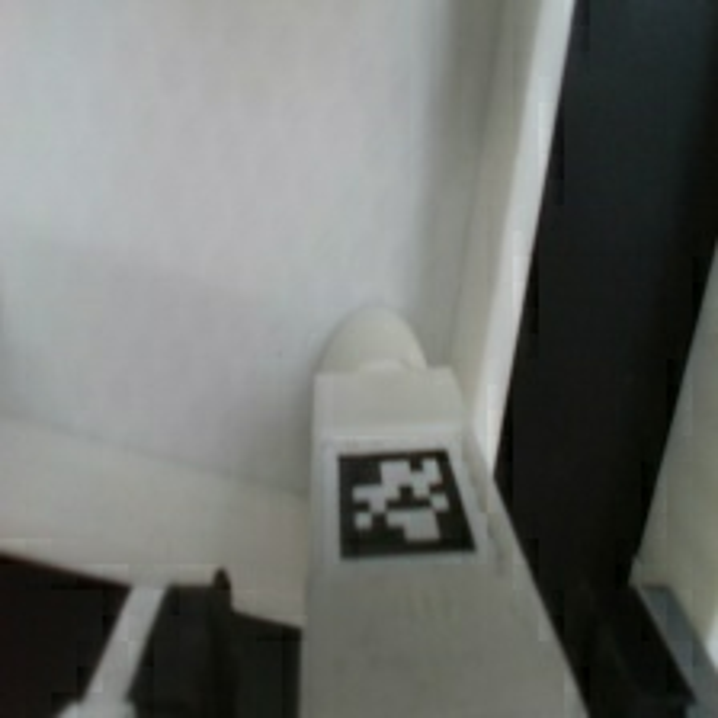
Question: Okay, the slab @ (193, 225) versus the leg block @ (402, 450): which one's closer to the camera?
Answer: the leg block

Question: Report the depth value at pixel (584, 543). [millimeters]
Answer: about 162mm

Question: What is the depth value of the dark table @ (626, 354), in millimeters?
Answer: about 152mm

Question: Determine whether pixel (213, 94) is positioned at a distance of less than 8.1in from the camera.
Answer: yep

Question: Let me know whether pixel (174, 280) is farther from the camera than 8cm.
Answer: yep

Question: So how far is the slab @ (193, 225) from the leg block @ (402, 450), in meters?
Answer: about 0.073m

